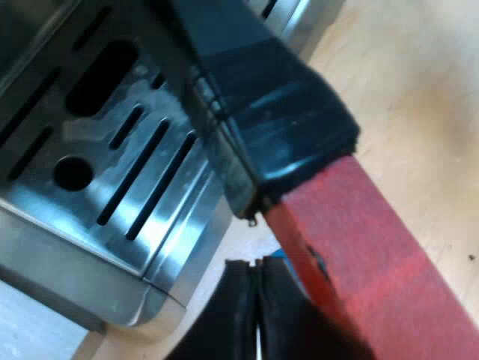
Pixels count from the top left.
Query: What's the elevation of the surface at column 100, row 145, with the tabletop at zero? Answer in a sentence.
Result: Its height is 56 mm.
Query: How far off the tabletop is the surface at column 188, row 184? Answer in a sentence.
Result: Its height is 55 mm.
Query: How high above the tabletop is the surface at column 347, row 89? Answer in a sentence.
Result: Its height is 0 mm.
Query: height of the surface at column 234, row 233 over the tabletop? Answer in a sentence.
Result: Its height is 0 mm.
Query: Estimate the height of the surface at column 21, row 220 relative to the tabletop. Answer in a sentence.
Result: Its height is 54 mm.
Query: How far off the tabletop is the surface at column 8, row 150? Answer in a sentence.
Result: Its height is 56 mm.
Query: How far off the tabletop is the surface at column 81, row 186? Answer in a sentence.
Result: It's 54 mm up.
